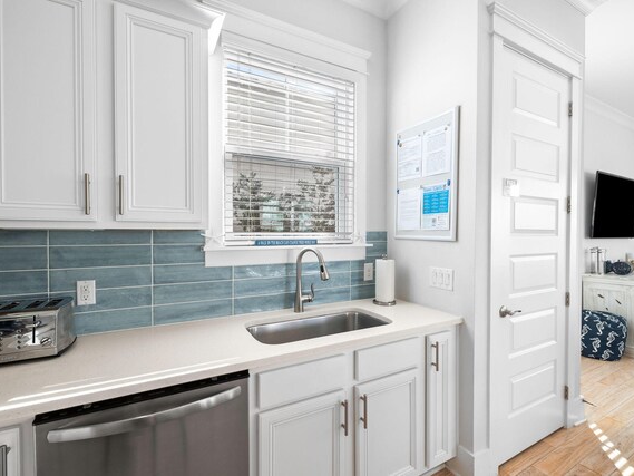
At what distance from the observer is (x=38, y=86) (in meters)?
1.20

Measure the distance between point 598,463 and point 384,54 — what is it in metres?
2.88

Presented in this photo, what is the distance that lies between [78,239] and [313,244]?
4.00ft

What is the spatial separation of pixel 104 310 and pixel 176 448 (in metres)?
0.78

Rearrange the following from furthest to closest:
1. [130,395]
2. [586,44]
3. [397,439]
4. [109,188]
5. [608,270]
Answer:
[608,270] → [586,44] → [397,439] → [109,188] → [130,395]

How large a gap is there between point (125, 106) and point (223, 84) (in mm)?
669

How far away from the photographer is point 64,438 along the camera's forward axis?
991 millimetres

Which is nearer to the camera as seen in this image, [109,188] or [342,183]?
[109,188]

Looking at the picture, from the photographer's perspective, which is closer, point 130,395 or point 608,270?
point 130,395

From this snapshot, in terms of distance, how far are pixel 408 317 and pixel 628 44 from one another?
312cm

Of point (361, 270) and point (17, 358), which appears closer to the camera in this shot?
point (17, 358)

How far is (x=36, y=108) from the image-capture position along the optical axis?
3.93 ft

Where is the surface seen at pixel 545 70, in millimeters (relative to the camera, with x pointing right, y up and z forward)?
(1430, 1045, 2139)

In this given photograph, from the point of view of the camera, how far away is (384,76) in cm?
241

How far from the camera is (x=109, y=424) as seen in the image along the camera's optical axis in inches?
40.8

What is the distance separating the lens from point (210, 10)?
4.81ft

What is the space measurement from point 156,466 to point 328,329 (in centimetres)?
110

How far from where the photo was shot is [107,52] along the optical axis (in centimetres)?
131

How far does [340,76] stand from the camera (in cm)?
221

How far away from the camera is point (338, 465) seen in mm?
1487

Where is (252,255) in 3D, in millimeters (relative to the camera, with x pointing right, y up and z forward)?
(-367, -102, 1943)

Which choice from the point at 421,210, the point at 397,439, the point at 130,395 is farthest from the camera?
the point at 421,210

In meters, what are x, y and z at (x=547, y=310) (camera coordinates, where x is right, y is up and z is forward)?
(1.47, -0.46, 2.17)
